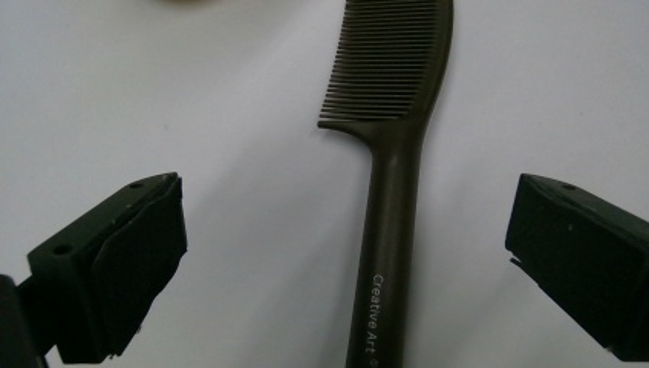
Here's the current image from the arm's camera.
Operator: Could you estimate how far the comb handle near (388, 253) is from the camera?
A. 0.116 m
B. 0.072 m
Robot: A
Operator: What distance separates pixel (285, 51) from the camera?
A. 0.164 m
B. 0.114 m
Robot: A
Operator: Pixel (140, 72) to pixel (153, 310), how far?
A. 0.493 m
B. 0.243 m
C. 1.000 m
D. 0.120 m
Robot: D
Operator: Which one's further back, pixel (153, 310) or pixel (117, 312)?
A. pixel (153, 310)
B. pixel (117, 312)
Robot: A
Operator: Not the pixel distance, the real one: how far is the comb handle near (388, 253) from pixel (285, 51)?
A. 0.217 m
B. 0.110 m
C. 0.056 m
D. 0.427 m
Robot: B
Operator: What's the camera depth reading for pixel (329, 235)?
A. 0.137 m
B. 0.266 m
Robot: A
